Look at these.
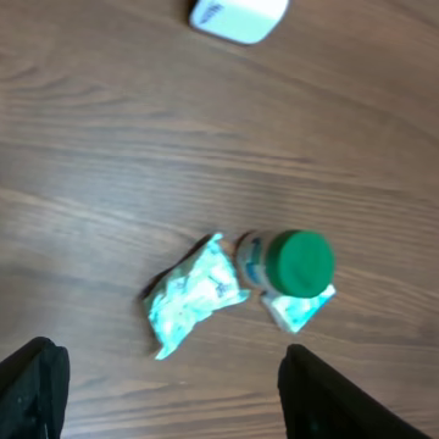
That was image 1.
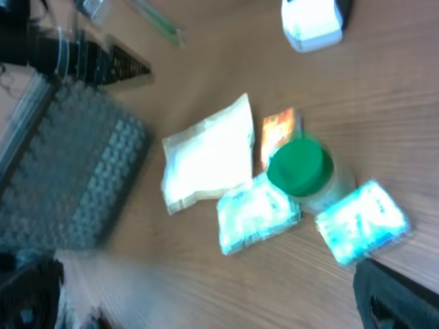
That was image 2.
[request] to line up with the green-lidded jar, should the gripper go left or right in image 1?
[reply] right
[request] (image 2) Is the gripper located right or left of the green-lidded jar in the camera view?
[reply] left
